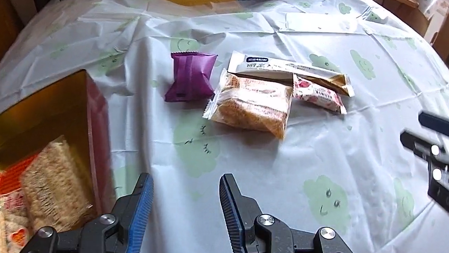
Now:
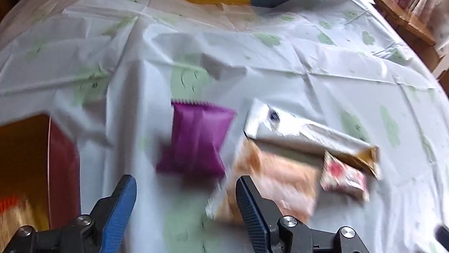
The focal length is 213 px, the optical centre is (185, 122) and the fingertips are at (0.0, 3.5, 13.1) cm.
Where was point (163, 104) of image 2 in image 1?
[166, 60]
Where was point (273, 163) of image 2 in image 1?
[250, 83]
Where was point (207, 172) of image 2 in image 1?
[201, 95]
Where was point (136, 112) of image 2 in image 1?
[147, 67]
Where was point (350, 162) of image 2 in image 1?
[319, 83]
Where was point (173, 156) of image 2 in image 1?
[176, 85]
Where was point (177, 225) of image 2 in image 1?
[183, 134]
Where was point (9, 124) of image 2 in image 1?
[46, 86]
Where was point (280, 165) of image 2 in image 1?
[255, 84]
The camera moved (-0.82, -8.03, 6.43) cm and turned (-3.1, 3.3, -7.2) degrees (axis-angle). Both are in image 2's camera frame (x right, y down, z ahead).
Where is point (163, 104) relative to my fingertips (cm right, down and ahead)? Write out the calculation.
In image 1: (166, 60)
Lens distortion: small
With the camera's turn undone = (166, 60) rotated by (3.1, -3.3, 7.2) degrees = (162, 44)
Disparity in y = 44 − 104 = -60 px
Pixels from centre = 44 − 122 = -78 px
Depth = (focal length × move down − pixels from centre × move ahead) / disparity = (213 × (-8.03) − (-78) × 6.43) / (-60) = (-1710.39 − (-501.54)) / (-60) = -1208.85 / (-60) = 20.1 cm
Right of the camera = (x − centre x) × depth / focal length = (163 − 185) × 20.1 / 213 = -2.1 cm
Down from the camera = (y − centre y) × depth / focal length = (104 − 122) × 20.1 / 213 = -1.7 cm
Offset = (right, down, depth) − fingertips = (-2.1, -1.7, 20.1) − (0.0, 3.5, 13.1) = (-2.1, -5.2, 7.0) cm
Between the fingers? no
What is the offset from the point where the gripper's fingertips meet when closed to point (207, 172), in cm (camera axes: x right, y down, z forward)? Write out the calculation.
In image 1: (201, 95)
Lens distortion: small
With the camera's turn undone = (201, 95) rotated by (3.1, -3.3, 7.2) degrees = (193, 85)
Disparity in y = 85 − 172 = -87 px
Pixels from centre = 85 − 122 = -37 px
Depth = (focal length × move down − pixels from centre × move ahead) / disparity = (213 × (-8.03) − (-37) × 6.43) / (-87) = (-1710.39 − (-237.91)) / (-87) = -1472.48 / (-87) = 16.9 cm
Right of the camera = (x − centre x) × depth / focal length = (207 − 185) × 16.9 / 213 = 1.7 cm
Down from the camera = (y − centre y) × depth / focal length = (172 − 122) × 16.9 / 213 = 4.0 cm
Offset = (right, down, depth) − fingertips = (1.7, 4.0, 16.9) − (0.0, 3.5, 13.1) = (1.7, 0.5, 3.8) cm
Between the fingers? no
